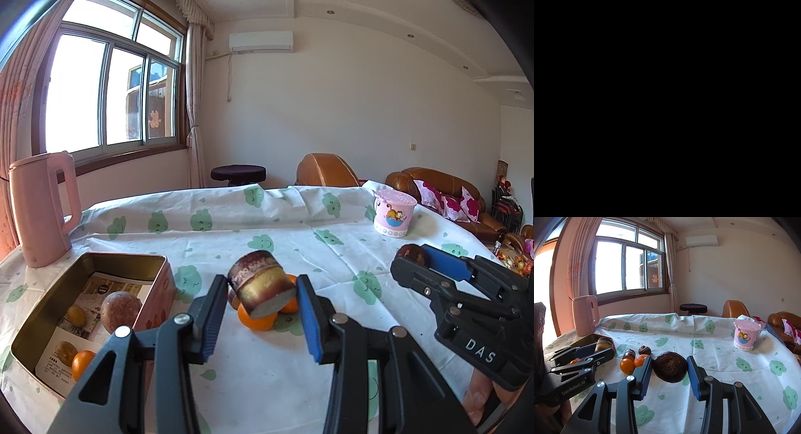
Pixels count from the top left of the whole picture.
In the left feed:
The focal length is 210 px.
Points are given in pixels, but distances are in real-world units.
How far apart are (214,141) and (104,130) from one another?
152.8cm

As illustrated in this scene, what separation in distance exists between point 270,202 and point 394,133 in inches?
105.50

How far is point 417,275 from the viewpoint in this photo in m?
0.103

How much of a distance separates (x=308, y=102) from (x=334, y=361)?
8.628 feet

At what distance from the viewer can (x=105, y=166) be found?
1046 mm

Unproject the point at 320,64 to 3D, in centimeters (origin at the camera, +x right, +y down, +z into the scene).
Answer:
(73.2, -203.4, 184.8)

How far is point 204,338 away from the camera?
0.232 ft

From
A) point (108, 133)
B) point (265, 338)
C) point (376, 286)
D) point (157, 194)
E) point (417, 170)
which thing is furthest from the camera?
point (417, 170)

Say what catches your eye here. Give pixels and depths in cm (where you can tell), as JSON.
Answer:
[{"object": "short brown cut chunk", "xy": [262, 285], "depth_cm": 10.5}, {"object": "pink lidded cup", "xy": [395, 213], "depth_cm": 35.6}, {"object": "orange", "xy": [81, 364]}, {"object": "tablecloth", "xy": [300, 360], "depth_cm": 15.4}, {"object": "small yellowish fruit", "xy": [75, 315]}, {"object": "round brownish fruit", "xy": [121, 311], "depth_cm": 14.3}]

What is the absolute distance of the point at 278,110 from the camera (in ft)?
7.155

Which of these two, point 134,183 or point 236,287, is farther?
point 134,183

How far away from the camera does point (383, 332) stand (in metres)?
0.068

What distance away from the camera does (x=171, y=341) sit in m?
0.062

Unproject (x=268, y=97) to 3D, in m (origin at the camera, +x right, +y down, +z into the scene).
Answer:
(0.092, -1.588, 2.120)

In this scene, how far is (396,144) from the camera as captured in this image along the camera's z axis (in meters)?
2.118

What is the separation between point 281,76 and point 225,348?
2.701 meters

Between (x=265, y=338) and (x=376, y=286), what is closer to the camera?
(x=265, y=338)

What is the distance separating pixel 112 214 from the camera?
35.8 cm
